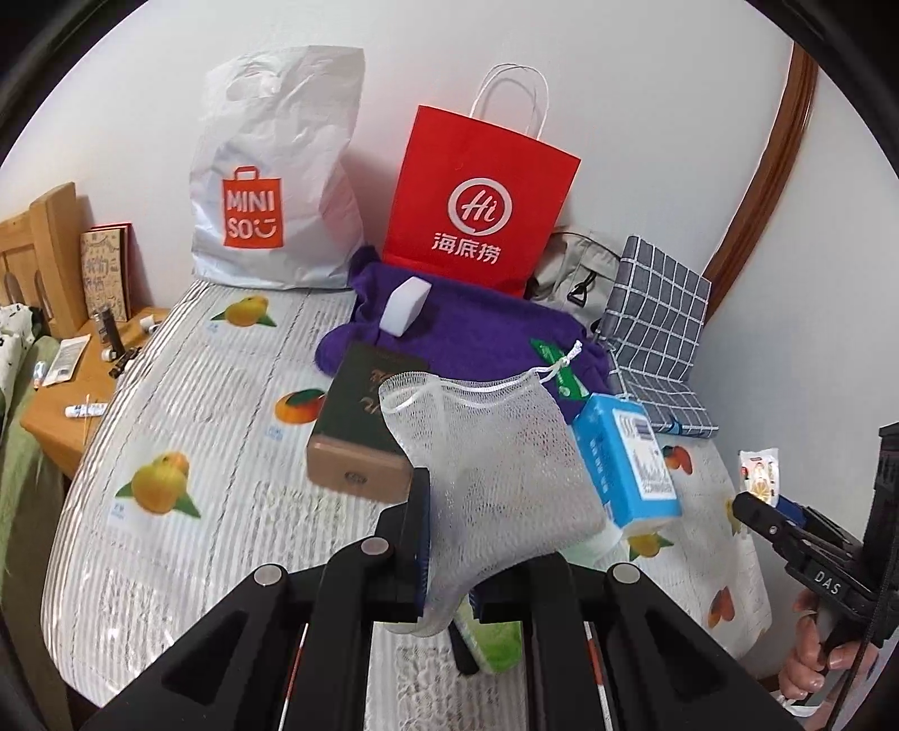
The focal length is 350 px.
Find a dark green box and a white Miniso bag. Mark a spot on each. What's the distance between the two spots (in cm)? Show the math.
Dark green box: pixel (359, 428), depth ≈ 24.8 cm
White Miniso bag: pixel (275, 175), depth ≈ 28.0 cm
Gap in the image plane ≈ 27.9 cm
Depth gap = 28.0 - 24.8 = 3.2 cm
Straight-line distance = sqrt(gap in the image plane^2 + depth gap^2) = sqrt(27.9^2 + 3.2^2) = 28.1 cm
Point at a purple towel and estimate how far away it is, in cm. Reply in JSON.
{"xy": [476, 332], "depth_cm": 47.5}
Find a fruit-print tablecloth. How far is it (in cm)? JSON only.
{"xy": [185, 440], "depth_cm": 24.9}
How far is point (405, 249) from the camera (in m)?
0.462
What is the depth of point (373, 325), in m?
0.393
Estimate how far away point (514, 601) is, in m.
0.065
